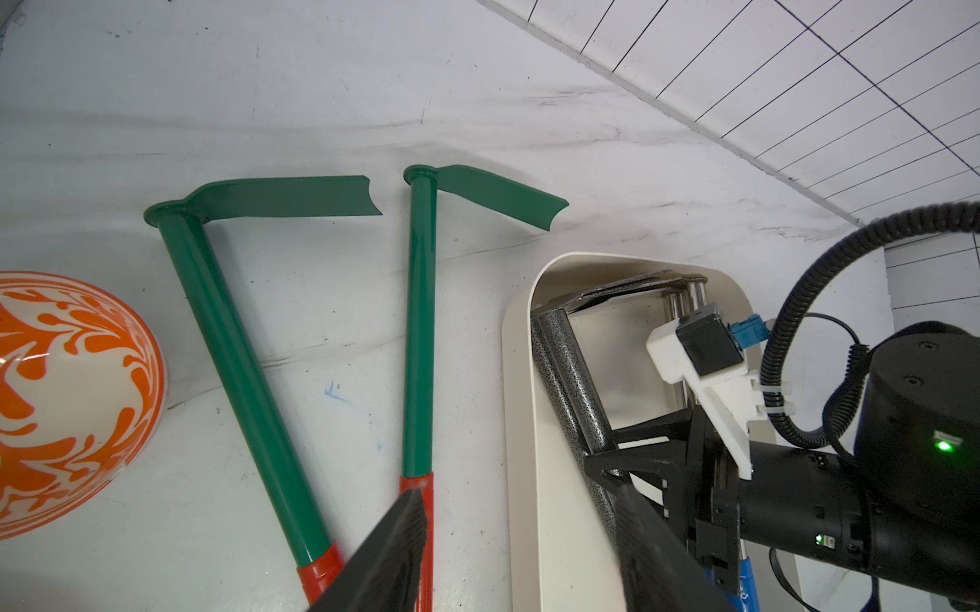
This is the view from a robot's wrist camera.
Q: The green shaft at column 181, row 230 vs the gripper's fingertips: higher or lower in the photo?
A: The green shaft at column 181, row 230 is higher in the photo.
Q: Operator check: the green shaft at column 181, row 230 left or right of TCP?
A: That's left.
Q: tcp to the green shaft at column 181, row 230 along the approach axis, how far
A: Around 15.1 centimetres to go.
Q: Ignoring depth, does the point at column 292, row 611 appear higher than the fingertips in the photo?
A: No.
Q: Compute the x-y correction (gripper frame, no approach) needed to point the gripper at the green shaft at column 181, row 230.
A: It's 20.4 centimetres to the left and 3.1 centimetres up in the gripper's frame.
